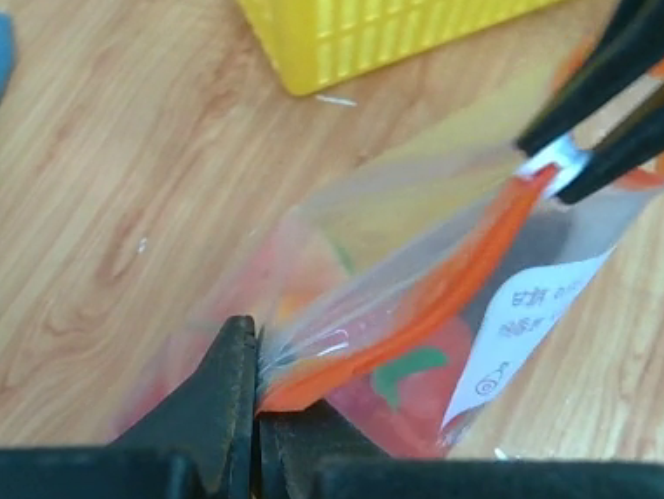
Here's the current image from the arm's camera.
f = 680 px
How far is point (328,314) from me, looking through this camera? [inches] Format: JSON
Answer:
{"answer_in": 5.0}
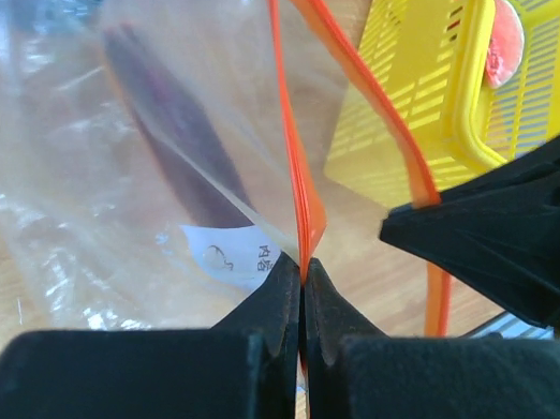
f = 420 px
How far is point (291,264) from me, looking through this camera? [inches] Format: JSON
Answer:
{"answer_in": 5.1}
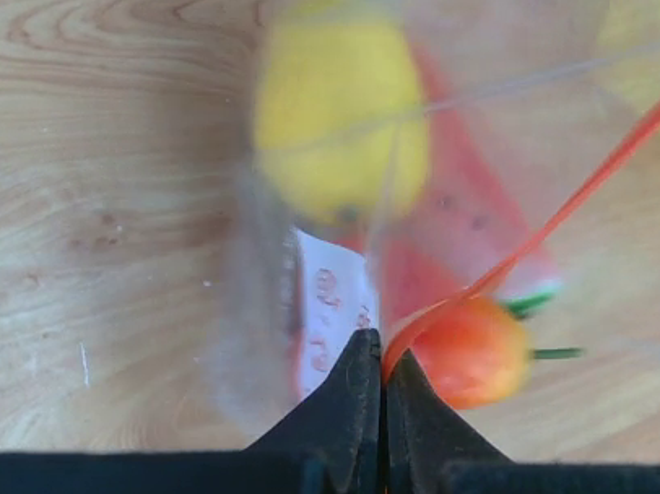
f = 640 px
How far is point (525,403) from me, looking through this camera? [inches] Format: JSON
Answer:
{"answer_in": 15.7}
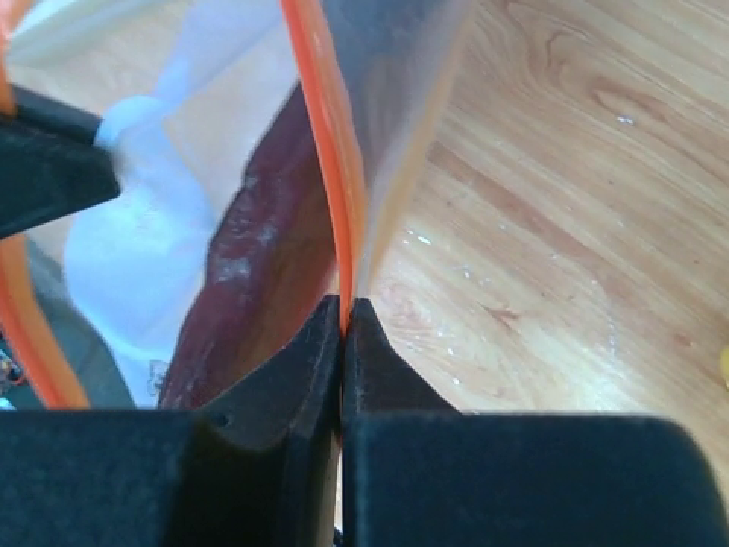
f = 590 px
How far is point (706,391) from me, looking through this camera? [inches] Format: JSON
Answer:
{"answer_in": 14.3}
